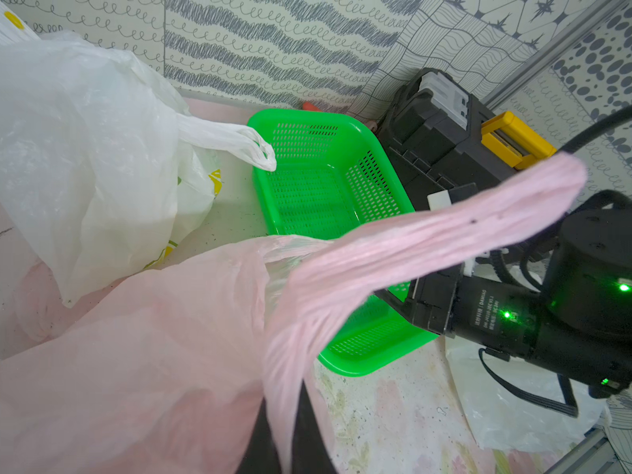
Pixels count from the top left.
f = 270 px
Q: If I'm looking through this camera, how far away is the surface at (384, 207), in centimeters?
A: It's about 50.3 centimeters away.
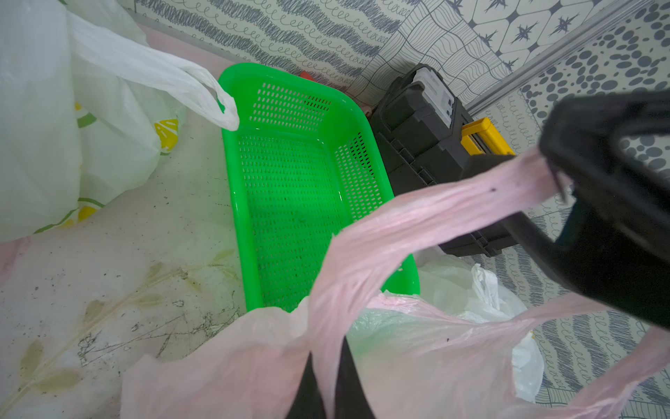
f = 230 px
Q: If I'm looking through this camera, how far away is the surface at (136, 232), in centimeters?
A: It's about 26.9 centimeters away.
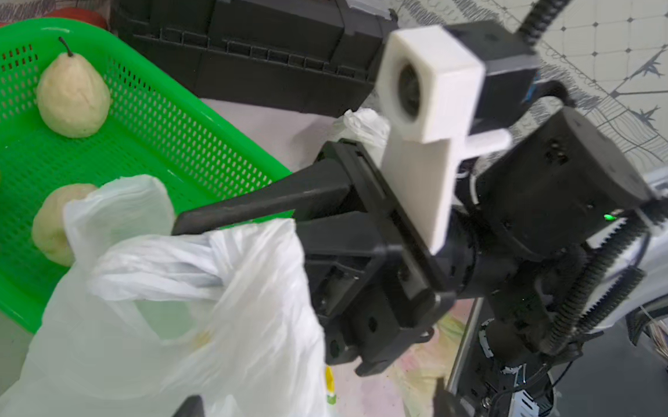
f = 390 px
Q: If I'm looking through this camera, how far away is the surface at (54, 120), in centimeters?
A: It's about 41.3 centimeters away.
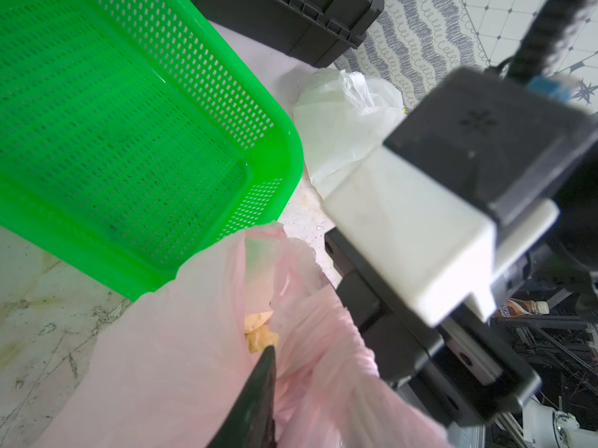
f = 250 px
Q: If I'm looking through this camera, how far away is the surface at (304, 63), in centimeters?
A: It's about 53.8 centimeters away.
